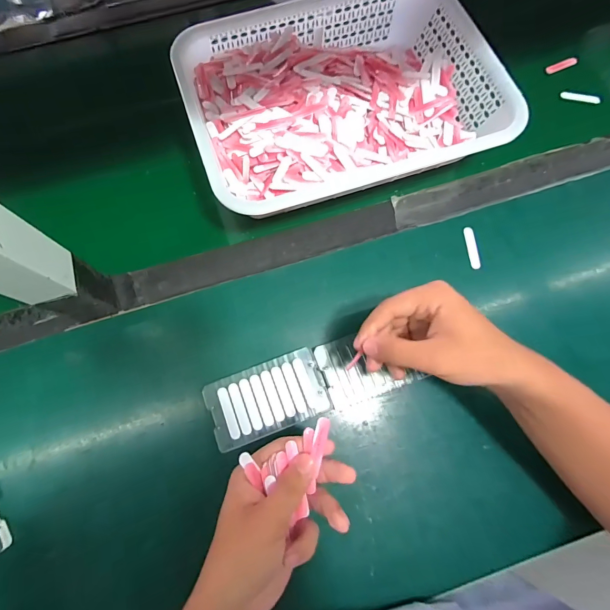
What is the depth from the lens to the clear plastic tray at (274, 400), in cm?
36.7
